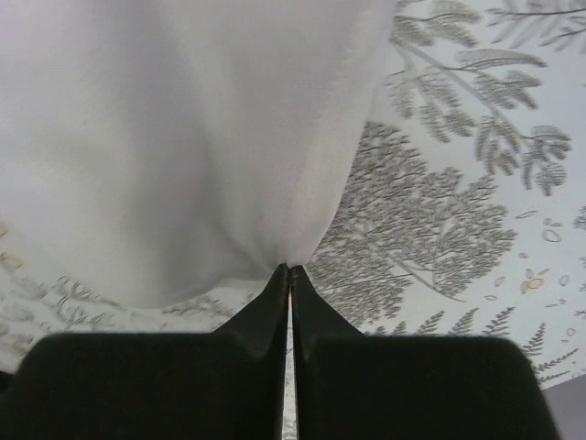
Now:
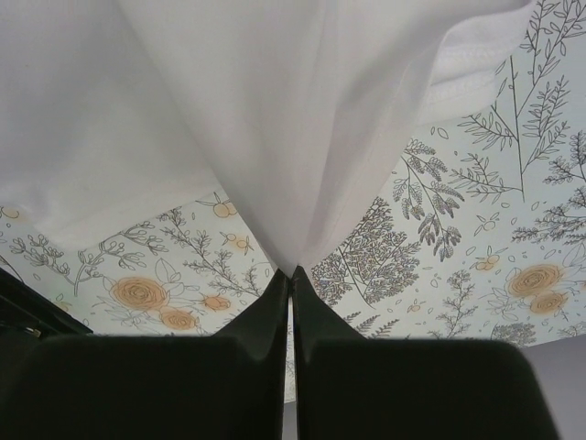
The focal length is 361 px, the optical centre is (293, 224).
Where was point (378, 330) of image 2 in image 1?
[486, 329]
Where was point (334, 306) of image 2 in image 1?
[396, 312]
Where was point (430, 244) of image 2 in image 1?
[512, 172]
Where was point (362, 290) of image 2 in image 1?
[428, 279]
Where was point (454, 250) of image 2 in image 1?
[566, 168]
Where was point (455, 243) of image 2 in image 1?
[562, 154]
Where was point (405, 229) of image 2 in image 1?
[451, 162]
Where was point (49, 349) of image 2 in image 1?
on the gripper
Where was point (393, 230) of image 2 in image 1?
[430, 171]
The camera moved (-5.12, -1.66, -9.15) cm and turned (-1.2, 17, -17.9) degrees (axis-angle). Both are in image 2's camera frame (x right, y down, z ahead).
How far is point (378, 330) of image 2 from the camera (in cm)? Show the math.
In image 1: (486, 329)
Lens distortion: small
With the camera's turn undone = (486, 329) rotated by (1.2, -17, 17.9) degrees = (330, 345)
Parallax in x = 330 − 378 = -48 px
Pixels from centre = 330 − 293 = 37 px
Depth = (focal length × move right − pixels from centre × move ahead) / parallax = (361 × (-5.12) − 37 × (-9.15)) / (-48) = (-1848.32 − (-338.55)) / (-48) = -1509.77 / (-48) = 31.5 cm
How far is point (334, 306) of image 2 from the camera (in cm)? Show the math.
In image 1: (396, 312)
Lens distortion: small
With the camera's turn undone = (396, 312) rotated by (1.2, -17, 17.9) degrees = (258, 312)
Parallax in x = 258 − 334 = -76 px
Pixels from centre = 258 − 293 = -35 px
Depth = (focal length × move right − pixels from centre × move ahead) / parallax = (361 × (-5.12) − (-35) × (-9.15)) / (-76) = (-1848.32 − 320.25) / (-76) = -2168.57 / (-76) = 28.5 cm
